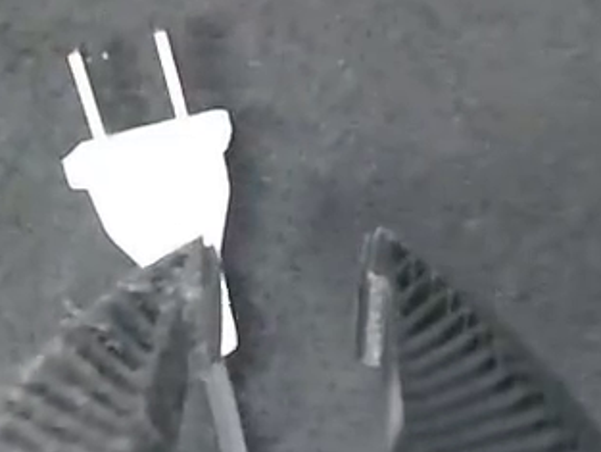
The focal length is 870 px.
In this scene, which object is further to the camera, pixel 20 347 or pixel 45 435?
pixel 20 347

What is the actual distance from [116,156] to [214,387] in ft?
0.143

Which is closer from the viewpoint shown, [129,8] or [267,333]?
[129,8]

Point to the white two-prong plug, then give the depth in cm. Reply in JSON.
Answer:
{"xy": [148, 175], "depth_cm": 13.5}

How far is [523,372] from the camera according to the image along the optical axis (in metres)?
0.100

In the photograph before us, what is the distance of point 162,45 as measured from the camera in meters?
0.130

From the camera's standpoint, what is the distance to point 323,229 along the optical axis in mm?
142

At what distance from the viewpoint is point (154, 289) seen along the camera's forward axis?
0.372ft

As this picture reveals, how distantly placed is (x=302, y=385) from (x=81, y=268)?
42 mm

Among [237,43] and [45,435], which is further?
[237,43]

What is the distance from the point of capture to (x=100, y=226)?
14.0cm

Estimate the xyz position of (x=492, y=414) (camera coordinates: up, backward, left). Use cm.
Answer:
(-2.0, -9.4, -2.0)

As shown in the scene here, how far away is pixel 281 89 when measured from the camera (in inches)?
5.26

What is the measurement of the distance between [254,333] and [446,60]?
0.055 m

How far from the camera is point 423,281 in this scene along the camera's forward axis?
115 millimetres

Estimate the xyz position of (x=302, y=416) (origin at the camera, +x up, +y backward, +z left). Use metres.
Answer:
(-0.033, -0.154, 0.000)

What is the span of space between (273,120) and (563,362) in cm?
6.6

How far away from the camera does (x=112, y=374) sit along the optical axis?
99 millimetres
